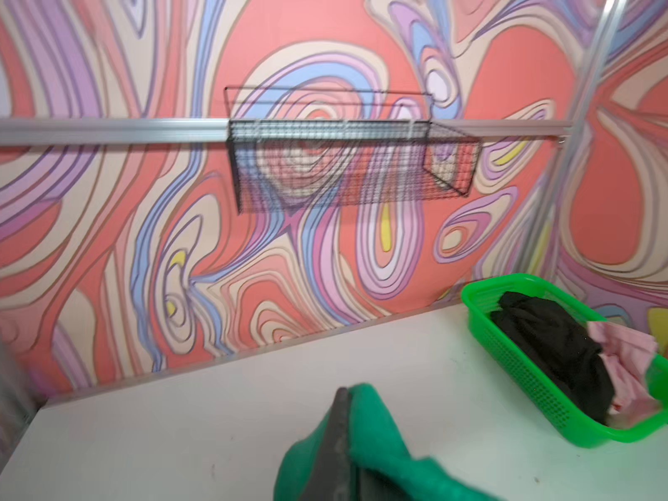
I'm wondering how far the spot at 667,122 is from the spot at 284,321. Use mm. 876 mm
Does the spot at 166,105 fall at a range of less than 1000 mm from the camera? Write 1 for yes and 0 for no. 1
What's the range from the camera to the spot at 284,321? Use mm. 690 mm
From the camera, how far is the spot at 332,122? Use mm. 488 mm
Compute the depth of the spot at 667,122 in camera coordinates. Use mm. 495 mm
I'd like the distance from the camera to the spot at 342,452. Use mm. 67 mm
